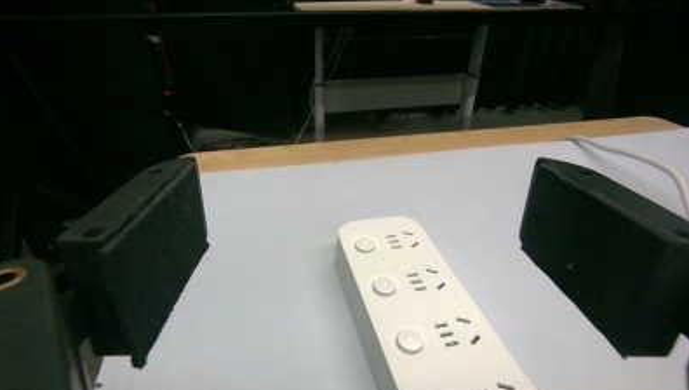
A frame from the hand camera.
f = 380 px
Estimate the distance between the camera and the surface at 515,232. Use meters.
0.35 meters
How far is the power strip at 427,316 from the surface at 373,185? Use meters.
0.21 meters
Quick one: depth of the power strip at 427,316? Use meters.
0.23 meters
What's the distance to the surface at 599,75 from the camera position? Use meters.
1.43 meters
